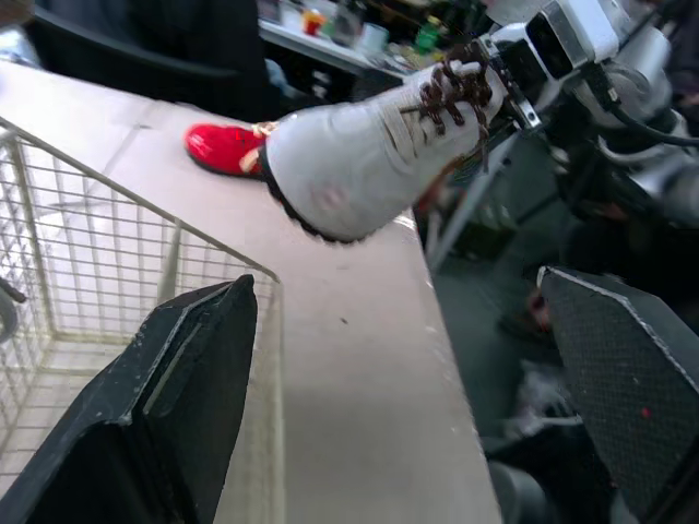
Answer false or true: the small red shoe at pixel (224, 150) is to the right of the small white shoe at pixel (345, 166). Answer in JSON.

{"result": "false"}

Pulled directly away from the camera, would the small white shoe at pixel (345, 166) lead the way ahead of the small red shoe at pixel (224, 150)? Answer in JSON.

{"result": "no"}

If the image were cropped to keep only x >= width / 2, would the small red shoe at pixel (224, 150) be cut out? Answer in JSON.

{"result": "yes"}

For an observer way out past the small red shoe at pixel (224, 150) and the small white shoe at pixel (345, 166), facing the camera, which would be the background object, the small red shoe at pixel (224, 150) or the small white shoe at pixel (345, 166)? Answer in JSON.

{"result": "the small white shoe"}

